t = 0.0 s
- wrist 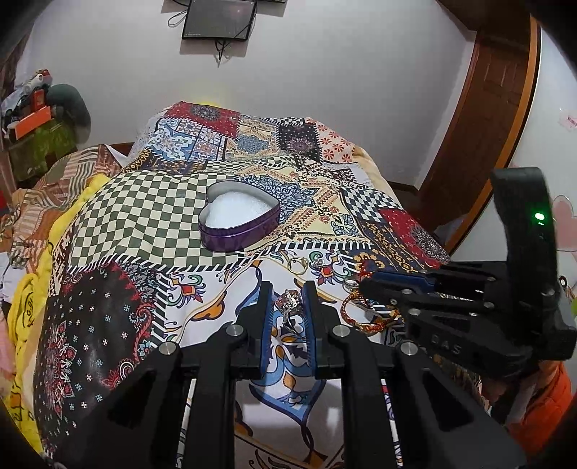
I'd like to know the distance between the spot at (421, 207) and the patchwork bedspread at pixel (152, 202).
2.256 m

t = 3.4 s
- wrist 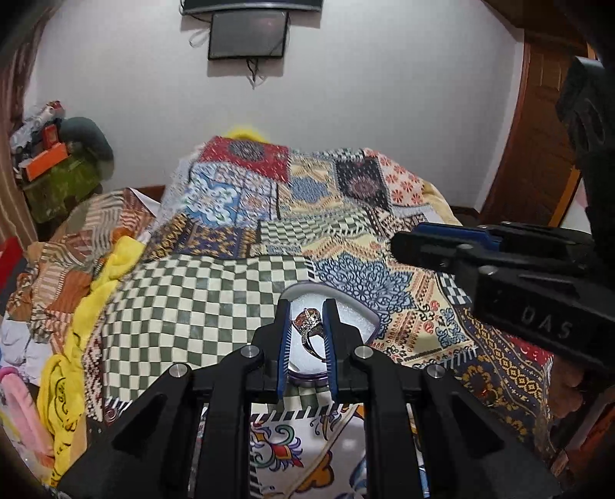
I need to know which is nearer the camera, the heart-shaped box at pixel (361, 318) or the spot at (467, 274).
the spot at (467, 274)

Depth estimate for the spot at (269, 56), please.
0.891 m

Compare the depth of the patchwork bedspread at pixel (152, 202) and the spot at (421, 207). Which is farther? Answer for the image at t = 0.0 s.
the spot at (421, 207)

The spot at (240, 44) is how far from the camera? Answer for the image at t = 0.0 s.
0.954 m

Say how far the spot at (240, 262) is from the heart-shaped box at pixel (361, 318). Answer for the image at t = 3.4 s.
0.163 m

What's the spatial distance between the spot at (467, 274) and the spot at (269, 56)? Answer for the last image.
1.298 m

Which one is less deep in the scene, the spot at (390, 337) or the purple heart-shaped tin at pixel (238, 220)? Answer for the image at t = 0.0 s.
the spot at (390, 337)

